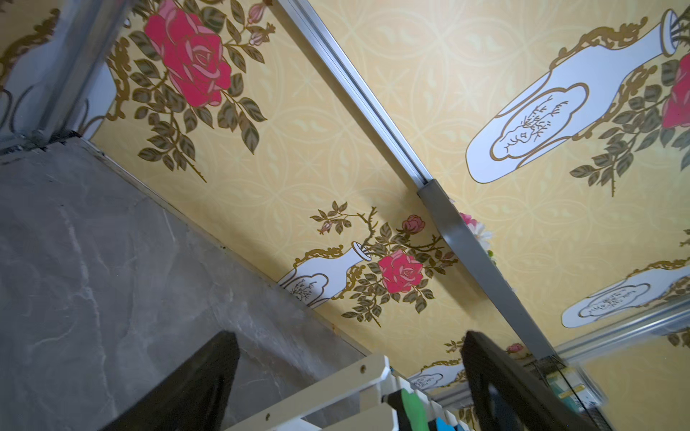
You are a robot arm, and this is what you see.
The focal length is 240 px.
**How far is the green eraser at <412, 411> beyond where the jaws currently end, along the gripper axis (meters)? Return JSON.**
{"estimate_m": 0.035}

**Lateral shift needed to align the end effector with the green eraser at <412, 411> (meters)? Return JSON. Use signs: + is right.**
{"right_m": 0.050}

